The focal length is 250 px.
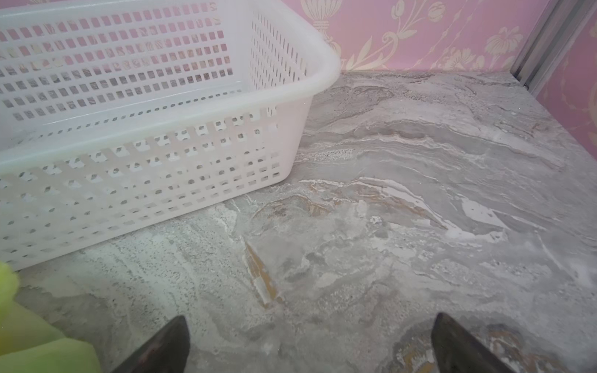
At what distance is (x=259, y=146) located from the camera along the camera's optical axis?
0.587ft

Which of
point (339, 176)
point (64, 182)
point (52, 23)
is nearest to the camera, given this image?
point (64, 182)

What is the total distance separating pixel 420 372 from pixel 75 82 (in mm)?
428

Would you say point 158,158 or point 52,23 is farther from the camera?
point 52,23

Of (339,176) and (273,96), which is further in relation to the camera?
(339,176)

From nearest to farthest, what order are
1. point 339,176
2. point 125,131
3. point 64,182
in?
1. point 125,131
2. point 64,182
3. point 339,176

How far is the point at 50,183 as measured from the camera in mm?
140

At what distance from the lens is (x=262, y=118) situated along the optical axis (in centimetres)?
15.7

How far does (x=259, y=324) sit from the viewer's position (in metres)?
0.160

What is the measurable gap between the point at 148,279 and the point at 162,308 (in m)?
0.026

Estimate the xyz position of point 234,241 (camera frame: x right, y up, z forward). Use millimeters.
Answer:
(-51, -41, 199)

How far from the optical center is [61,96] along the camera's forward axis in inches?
11.97

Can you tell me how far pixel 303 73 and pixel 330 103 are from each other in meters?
0.135

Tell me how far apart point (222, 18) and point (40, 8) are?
0.179 metres

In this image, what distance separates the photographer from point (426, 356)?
0.142 m

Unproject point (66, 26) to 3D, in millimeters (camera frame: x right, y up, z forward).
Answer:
(-249, 161, 276)

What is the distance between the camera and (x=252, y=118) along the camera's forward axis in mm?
152

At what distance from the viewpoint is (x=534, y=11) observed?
0.330 m

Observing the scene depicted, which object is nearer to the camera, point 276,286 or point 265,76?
point 276,286

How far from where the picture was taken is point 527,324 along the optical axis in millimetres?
149

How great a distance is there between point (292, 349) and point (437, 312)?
3.77 inches

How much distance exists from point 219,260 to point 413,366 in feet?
0.467

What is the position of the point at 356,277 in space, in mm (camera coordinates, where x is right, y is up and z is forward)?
(42, -61, 175)
